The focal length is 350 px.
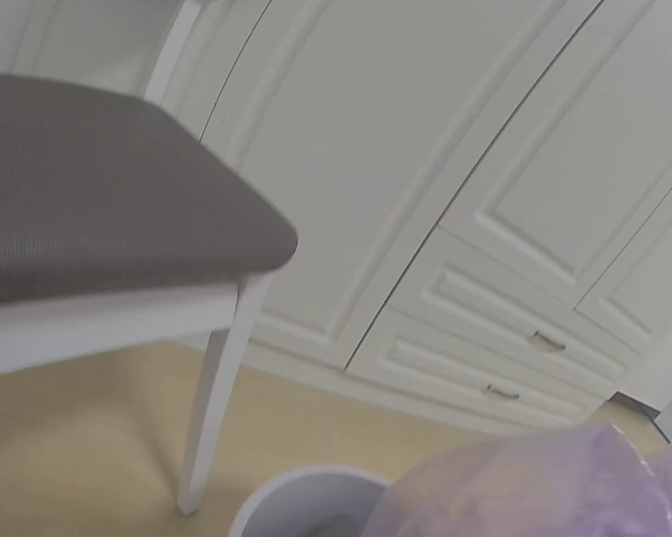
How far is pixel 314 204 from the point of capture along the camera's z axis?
1.956 feet

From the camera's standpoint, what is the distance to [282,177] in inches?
22.81

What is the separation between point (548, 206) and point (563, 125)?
152mm

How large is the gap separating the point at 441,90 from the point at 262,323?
511 mm

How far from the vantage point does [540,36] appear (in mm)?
459

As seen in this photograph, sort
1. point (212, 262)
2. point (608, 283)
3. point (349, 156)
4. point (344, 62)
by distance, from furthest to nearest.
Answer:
point (608, 283) → point (349, 156) → point (344, 62) → point (212, 262)

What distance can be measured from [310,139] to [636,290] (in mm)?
788

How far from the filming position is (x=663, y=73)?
44.3 cm

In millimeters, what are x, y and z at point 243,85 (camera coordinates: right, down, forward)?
(-146, -267, 522)

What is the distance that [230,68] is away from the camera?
511 millimetres

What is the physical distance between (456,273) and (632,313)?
517 millimetres

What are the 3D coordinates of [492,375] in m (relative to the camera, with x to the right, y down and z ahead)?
(0.362, 0.251, 0.752)

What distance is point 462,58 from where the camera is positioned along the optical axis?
0.49 meters

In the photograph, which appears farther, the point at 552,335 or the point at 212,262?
the point at 552,335

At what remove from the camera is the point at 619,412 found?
149.8cm

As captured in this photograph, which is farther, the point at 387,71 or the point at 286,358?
the point at 286,358

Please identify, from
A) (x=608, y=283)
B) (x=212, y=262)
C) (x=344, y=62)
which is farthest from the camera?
(x=608, y=283)

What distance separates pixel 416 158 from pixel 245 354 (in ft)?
1.66

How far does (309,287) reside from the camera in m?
0.66

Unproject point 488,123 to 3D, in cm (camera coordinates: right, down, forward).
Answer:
(22.8, -24.4, 52.7)

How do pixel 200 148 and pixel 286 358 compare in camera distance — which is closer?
pixel 200 148

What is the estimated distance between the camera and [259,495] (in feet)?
0.90

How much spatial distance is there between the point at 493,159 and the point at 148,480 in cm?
72.7
